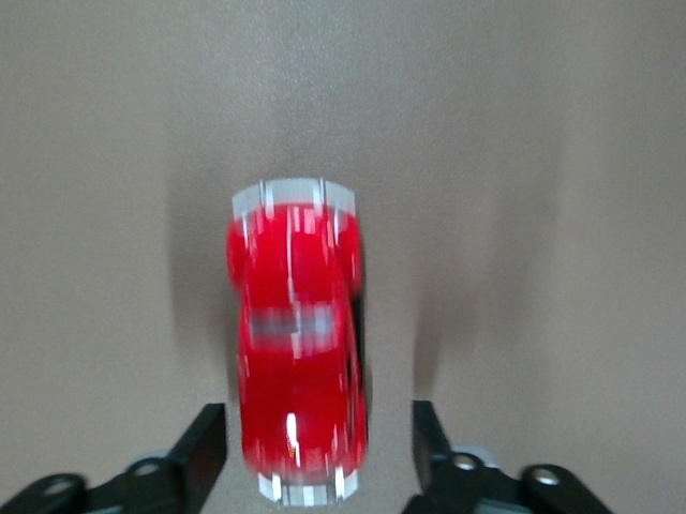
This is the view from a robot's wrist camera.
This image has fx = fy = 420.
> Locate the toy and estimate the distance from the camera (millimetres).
[298, 364], 124mm
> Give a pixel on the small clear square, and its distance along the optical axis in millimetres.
Not visible.
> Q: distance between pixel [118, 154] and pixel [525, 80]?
~150mm.
